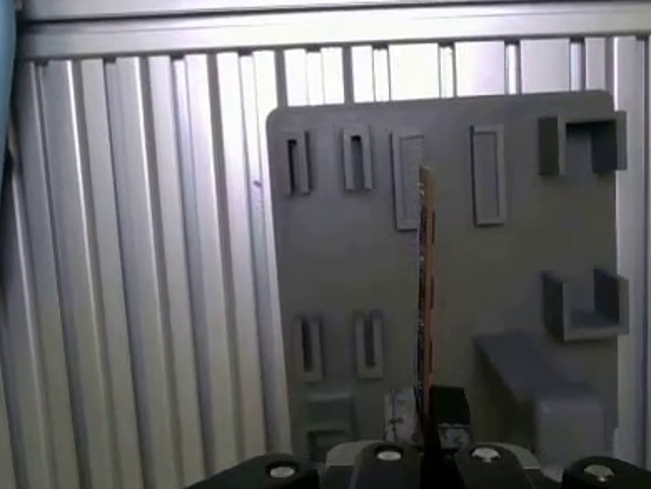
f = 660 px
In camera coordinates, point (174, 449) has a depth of 42 centimetres.
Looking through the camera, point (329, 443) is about 40 centimetres away.
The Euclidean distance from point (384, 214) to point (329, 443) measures 14 centimetres.
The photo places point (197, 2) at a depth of 39 centimetres.
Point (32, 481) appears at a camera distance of 43 centimetres.
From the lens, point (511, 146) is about 38 centimetres away.
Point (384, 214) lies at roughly 39 centimetres from the camera.
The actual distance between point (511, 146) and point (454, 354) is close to 13 centimetres.
